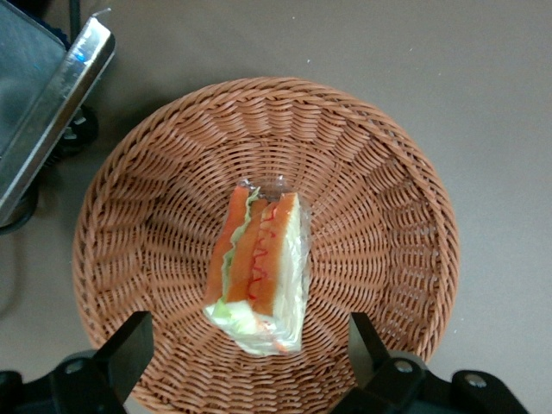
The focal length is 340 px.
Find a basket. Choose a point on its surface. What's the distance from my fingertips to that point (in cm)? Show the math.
Where the fingertips would meet: pixel (253, 318), depth ≈ 16.3 cm
Basket: pixel (371, 172), depth ≈ 27.5 cm
Forward = object depth - fingertip depth = 27.5 - 16.3 = 11.2 cm
Right of the fingertips ≈ 8.8 cm
Down from the fingertips ≈ -8.4 cm
Straight-line distance = sqrt(forward^2 + right^2 + down^2) = sqrt(11.2^2 + 8.8^2 + (-8.4)^2) = 16.5 cm
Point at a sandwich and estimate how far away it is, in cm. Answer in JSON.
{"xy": [256, 268], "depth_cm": 19.0}
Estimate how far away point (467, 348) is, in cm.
33.4
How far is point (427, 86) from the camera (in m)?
0.29
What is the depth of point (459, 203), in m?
0.31
